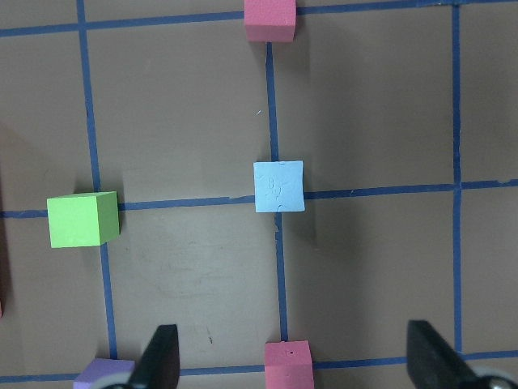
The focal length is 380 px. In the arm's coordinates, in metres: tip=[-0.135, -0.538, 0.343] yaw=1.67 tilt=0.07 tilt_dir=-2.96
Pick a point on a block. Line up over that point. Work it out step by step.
Block: at (83, 219)
Spot straight below the gripper: (274, 227)
Offset right in the image ≈ -0.228 m
Offset up in the image ≈ 0.024 m
Image right, in the arm's axes = (cos(yaw), sin(yaw)) = (cos(1.67), sin(1.67)) = (-0.099, 0.995)
Image up, in the arm's axes = (-sin(yaw), cos(yaw)) = (-0.995, -0.099)
Move = offset right * image right + offset up * image up = -0.228 * (-0.099, 0.995) + 0.024 * (-0.995, -0.099) = (-0.001, -0.229) m
Goal = tip + move = (-0.135, -0.538) + (-0.001, -0.229) = (-0.136, -0.767) m
Length of the move = sqrt((-0.001)^2 + (-0.229)^2) = 0.229 m
Lined up already (within 0.02 m)? 0.229 >= 0.02, so no
